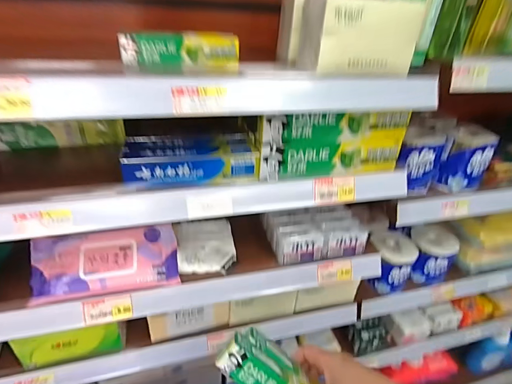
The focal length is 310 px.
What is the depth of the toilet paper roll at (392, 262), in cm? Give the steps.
Endpoints: (389, 230), (389, 293)
True size ≈ 15.1 cm
Apparent size = 293 - 230 = 63 px
Distance = focal length * true size / apparent size = 310 * 15.1 / 63 = 74.3 cm
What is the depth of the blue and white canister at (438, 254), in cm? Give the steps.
Endpoints: (433, 224), (433, 284)
True size ≈ 14.9 cm
Apparent size = 284 - 224 = 60 px
Distance = focal length * true size / apparent size = 310 * 14.9 / 60 = 77.0 cm
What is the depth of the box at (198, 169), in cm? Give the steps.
Endpoints: (120, 171), (259, 166)
True size ≈ 19.4 cm
Apparent size = sqrt((259 - 120)^2 + (171 - 166)^2) = 139 px
Distance = focal length * true size / apparent size = 310 * 19.4 / 139 = 43.3 cm
